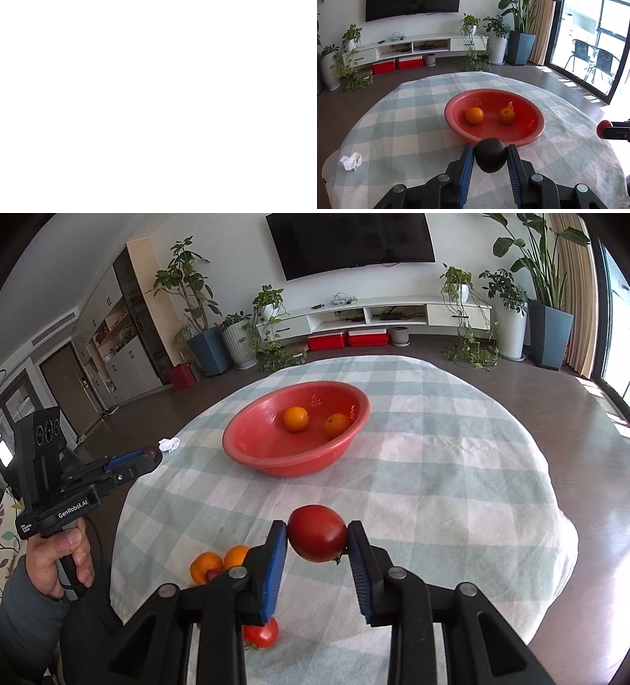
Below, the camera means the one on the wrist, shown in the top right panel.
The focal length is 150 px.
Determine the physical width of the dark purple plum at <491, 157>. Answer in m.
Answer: It measures about 0.027 metres.
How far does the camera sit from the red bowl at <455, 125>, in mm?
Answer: The red bowl at <455, 125> sits about 245 millimetres away.
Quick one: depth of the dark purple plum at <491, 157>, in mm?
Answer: Estimated at 111 millimetres.
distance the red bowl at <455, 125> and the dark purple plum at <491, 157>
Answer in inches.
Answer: That's roughly 5.8 inches.
